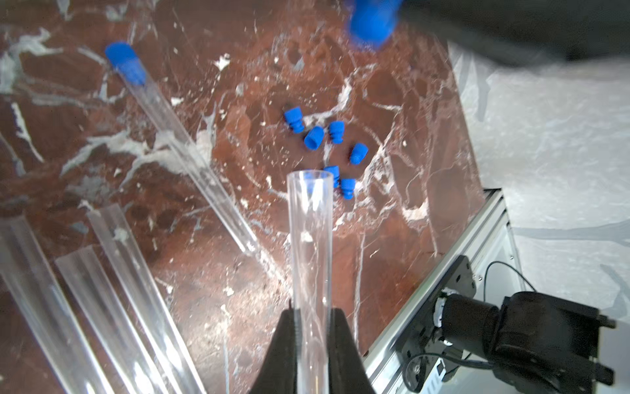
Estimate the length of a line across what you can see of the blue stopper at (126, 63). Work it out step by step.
True size ≈ 1.5 cm
Edge pixels: (117, 70), (137, 57)
Size in the image = √((137 - 117)² + (70 - 57)²) = 24 px
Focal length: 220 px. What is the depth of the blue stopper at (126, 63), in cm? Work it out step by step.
Distance = focal length × true size / size in the image = 220 × 1.5 / 24 = 13.8 cm
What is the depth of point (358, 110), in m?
0.27
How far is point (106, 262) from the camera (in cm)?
13.9
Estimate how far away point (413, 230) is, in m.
0.31
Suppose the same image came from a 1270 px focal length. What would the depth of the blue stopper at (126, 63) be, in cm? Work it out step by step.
Distance = focal length × true size / size in the image = 1270 × 1.5 / 24 = 79.4 cm
